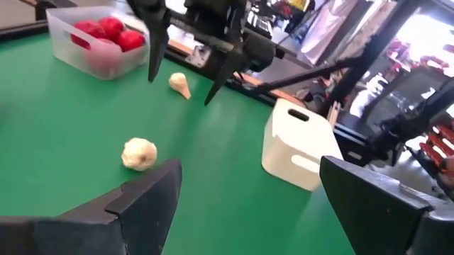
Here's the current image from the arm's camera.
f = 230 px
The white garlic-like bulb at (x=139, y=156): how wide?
Approx. 4.5cm.
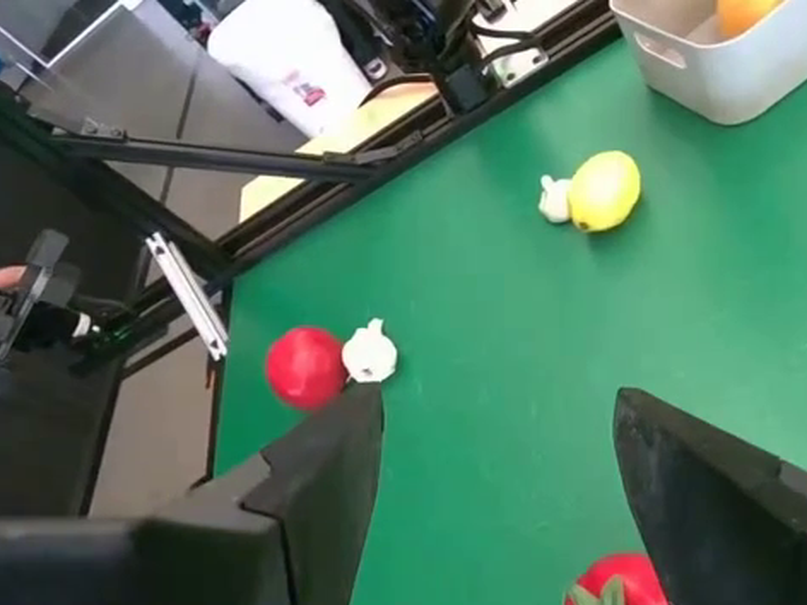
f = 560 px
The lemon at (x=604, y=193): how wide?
Approx. 5.2cm.
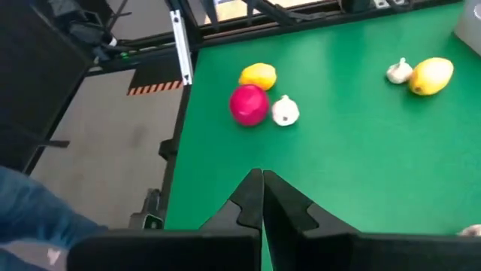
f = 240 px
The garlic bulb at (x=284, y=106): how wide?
Approx. 4.4cm.
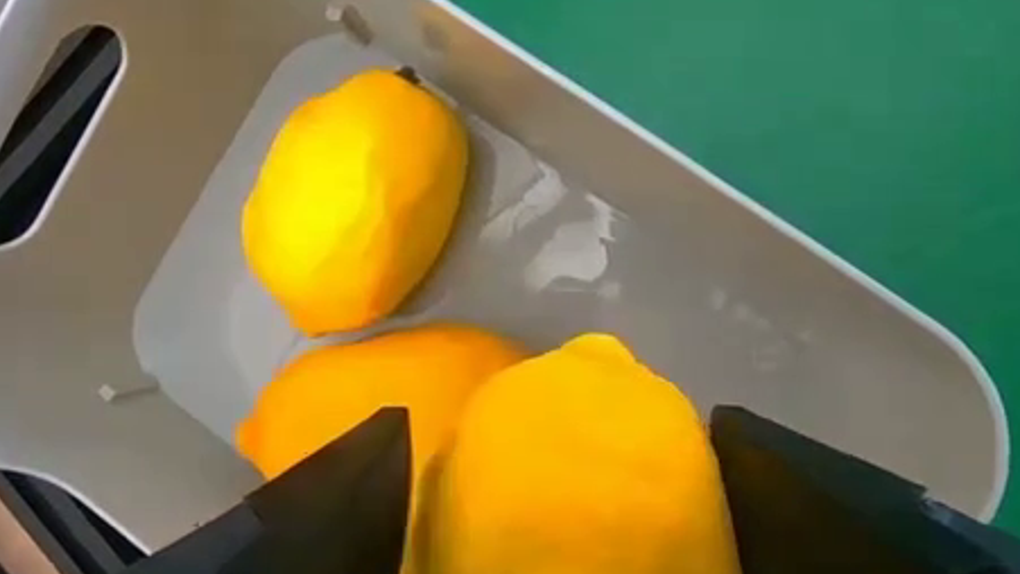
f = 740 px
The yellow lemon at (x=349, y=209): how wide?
Approx. 6.6cm.
